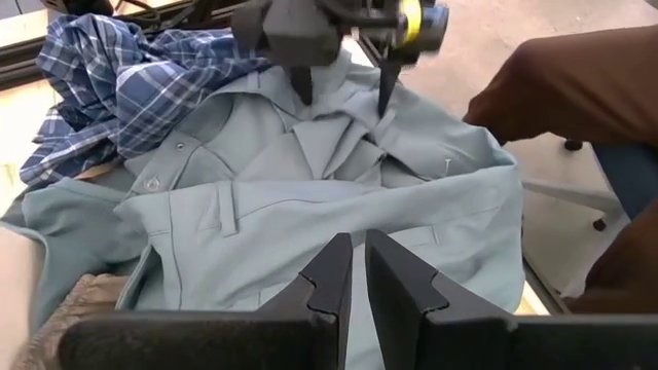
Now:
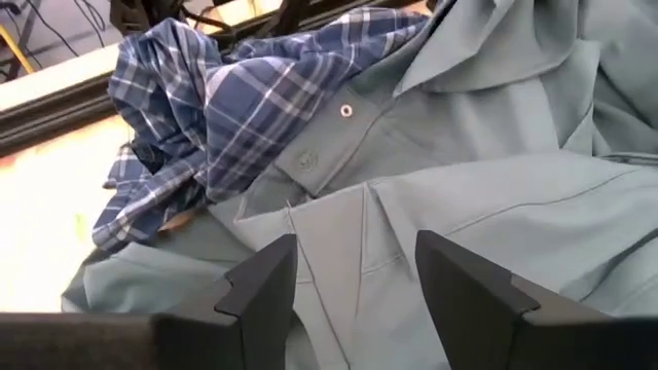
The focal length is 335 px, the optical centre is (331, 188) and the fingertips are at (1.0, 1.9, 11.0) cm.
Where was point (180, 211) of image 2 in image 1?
[98, 163]
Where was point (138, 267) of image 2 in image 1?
[72, 194]
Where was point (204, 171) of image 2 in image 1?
[115, 133]
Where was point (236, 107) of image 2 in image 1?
[139, 96]
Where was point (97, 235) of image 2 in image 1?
[23, 174]
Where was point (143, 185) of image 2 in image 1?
[66, 140]
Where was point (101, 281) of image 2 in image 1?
[39, 204]
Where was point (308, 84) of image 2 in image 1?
[193, 87]
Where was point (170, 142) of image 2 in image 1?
[91, 108]
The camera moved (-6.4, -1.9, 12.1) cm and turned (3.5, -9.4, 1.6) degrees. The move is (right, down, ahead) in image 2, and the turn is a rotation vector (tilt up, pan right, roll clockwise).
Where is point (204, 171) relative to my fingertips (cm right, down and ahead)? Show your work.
In image 1: (115, 133)
Lens distortion: small, but there's too little parallax to triangulate reliably
Depth ~ 25.6 cm
Right of the camera = (x - centre x) * depth / focal length = (204 - 331) * 25.6 / 335 = -9.7 cm
Down from the camera = (y - centre y) * depth / focal length = (171 - 188) * 25.6 / 335 = -1.3 cm
From the fingertips = (right, down, depth) - fingertips = (-9.7, -1.3, 25.6) - (1.0, 1.9, 11.0) = (-10.7, -3.2, 14.6) cm
Between the fingers? no
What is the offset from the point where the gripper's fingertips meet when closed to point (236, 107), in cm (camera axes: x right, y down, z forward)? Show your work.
In image 1: (139, 96)
Lens distortion: small, but there's too little parallax to triangulate reliably
Depth ~ 21.3 cm
Right of the camera = (x - centre x) * depth / focal length = (236 - 331) * 21.3 / 335 = -6.0 cm
Down from the camera = (y - centre y) * depth / focal length = (107 - 188) * 21.3 / 335 = -5.2 cm
From the fingertips = (right, down, depth) - fingertips = (-6.0, -5.2, 21.3) - (1.0, 1.9, 11.0) = (-7.0, -7.1, 10.3) cm
Between the fingers? no
